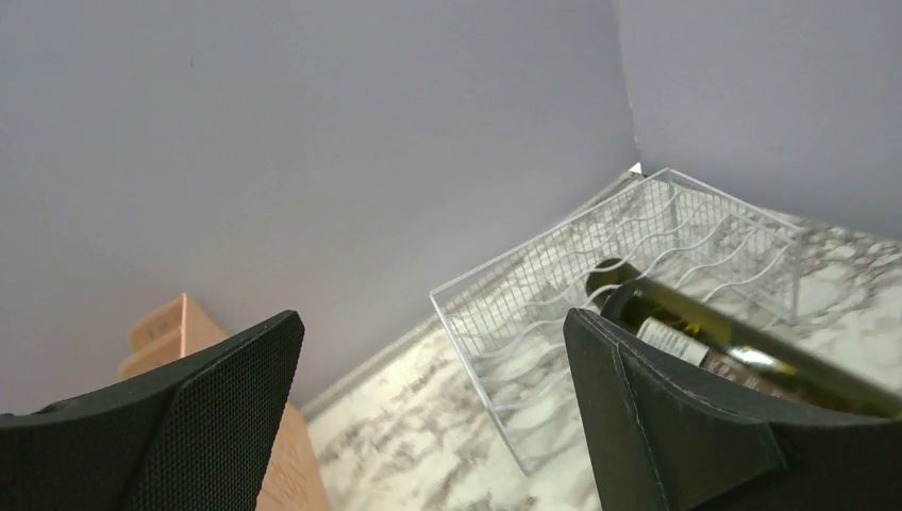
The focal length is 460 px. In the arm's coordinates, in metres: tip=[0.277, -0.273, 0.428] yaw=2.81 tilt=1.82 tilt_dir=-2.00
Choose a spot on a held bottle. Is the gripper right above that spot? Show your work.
Held bottle: pixel (735, 343)
Going straight down, the gripper lands: below the picture
Gap right in the picture ≈ 0.142 m
Gap up in the picture ≈ 0.097 m
Picture right, in the arm's axes = (cos(yaw), sin(yaw)) = (cos(2.81), sin(2.81)) = (-0.946, 0.326)
Picture up, in the arm's axes = (-sin(yaw), cos(yaw)) = (-0.326, -0.946)
Move = gap right × picture right + gap up × picture up = 0.142 × (-0.946, 0.326) + 0.097 × (-0.326, -0.946) = (-0.166, -0.045) m
New position = tip + move = (0.277, -0.273) + (-0.166, -0.045) = (0.111, -0.318) m
Length of the move = √((-0.166)² + (-0.045)²) = 0.172 m
Lined up (within 0.02 m)? 0.172 ≥ 0.02, so no
